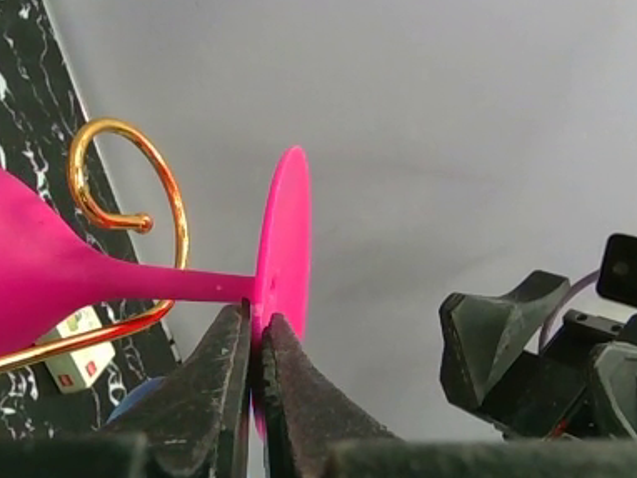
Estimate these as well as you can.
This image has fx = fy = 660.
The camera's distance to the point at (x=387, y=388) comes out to 0.757m.
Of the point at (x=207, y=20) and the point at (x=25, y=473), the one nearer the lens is the point at (x=25, y=473).
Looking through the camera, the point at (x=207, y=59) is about 0.696m away.
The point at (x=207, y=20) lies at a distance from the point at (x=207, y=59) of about 0.040m.
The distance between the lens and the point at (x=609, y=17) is 0.578m.
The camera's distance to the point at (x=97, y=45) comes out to 0.728m.
